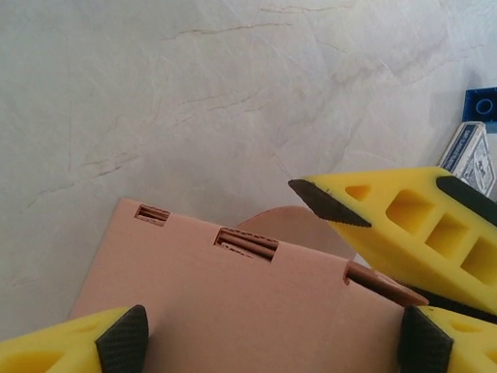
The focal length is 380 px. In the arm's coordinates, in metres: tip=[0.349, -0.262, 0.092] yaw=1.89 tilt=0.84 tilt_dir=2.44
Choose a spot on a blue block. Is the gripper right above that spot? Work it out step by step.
Blue block: pixel (493, 106)
Spot straight below the gripper: (139, 269)
Error right in the picture ~ 0.300 m
Error up in the picture ~ 0.088 m
Picture right, in the arm's axes = (cos(yaw), sin(yaw)) = (cos(1.89), sin(1.89)) = (-0.314, 0.949)
Picture up, in the arm's axes = (-sin(yaw), cos(yaw)) = (-0.949, -0.314)
Move = error right * picture right + error up * picture up = 0.300 * (-0.314, 0.949) + 0.088 * (-0.949, -0.314) = (-0.178, 0.257) m
Goal = tip + move = (0.349, -0.262) + (-0.178, 0.257) = (0.171, -0.005) m
Length of the move = sqrt((-0.178)**2 + 0.257**2) = 0.313 m
Lined up (within 0.02 m)? 0.313 >= 0.02, so no
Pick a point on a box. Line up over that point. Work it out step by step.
Box: pixel (465, 158)
Spot straight below the gripper: (139, 269)
Error right in the picture ~ 0.261 m
Error up in the picture ~ 0.043 m
Picture right, in the arm's axes = (cos(yaw), sin(yaw)) = (cos(1.89), sin(1.89)) = (-0.314, 0.949)
Picture up, in the arm's axes = (-sin(yaw), cos(yaw)) = (-0.949, -0.314)
Move = error right * picture right + error up * picture up = 0.261 * (-0.314, 0.949) + 0.043 * (-0.949, -0.314) = (-0.123, 0.234) m
Goal = tip + move = (0.349, -0.262) + (-0.123, 0.234) = (0.226, -0.028) m
Length of the move = sqrt((-0.123)**2 + 0.234**2) = 0.264 m
Lined up before moving (within 0.02 m)? 0.264 >= 0.02, so no
